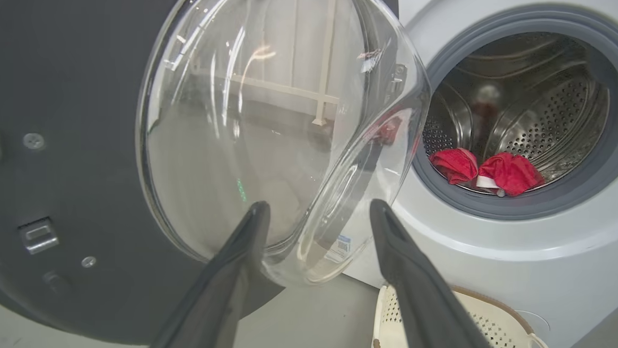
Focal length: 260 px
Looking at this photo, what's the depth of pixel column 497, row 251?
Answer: It's about 0.488 metres away.
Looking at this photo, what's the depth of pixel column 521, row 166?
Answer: It's about 0.487 metres away.
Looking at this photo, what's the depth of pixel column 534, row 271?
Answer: It's about 0.462 metres away.
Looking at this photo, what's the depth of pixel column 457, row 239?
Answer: It's about 0.523 metres away.
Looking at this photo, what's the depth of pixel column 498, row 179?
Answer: It's about 0.507 metres away.
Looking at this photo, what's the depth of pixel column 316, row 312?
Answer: It's about 0.594 metres away.
